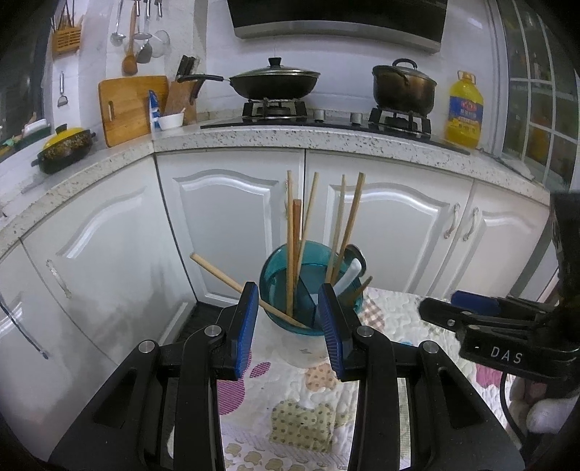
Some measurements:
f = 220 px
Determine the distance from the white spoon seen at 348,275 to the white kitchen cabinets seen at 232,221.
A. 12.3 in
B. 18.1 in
B
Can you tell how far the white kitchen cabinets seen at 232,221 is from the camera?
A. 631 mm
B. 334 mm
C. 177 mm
A
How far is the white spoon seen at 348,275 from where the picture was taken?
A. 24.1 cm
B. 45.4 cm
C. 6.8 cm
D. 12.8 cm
A
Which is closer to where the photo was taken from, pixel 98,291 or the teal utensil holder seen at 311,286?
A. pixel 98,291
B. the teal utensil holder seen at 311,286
B
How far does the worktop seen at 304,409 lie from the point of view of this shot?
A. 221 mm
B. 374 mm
A
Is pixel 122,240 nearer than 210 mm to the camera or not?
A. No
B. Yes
A
